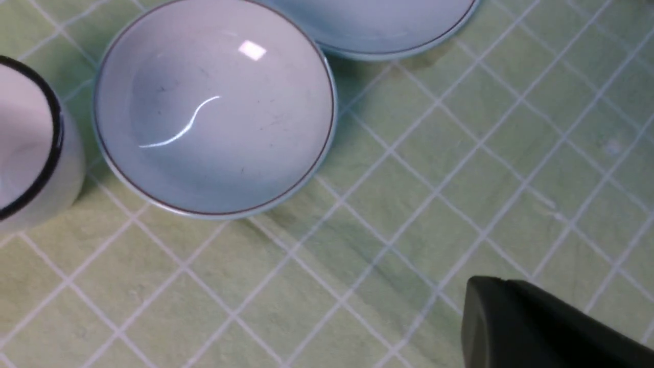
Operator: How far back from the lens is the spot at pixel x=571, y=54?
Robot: About 13.4 inches from the camera.
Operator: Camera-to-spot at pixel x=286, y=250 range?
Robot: About 10.8 inches from the camera.
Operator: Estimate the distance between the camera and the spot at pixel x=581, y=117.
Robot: Its depth is about 12.9 inches.
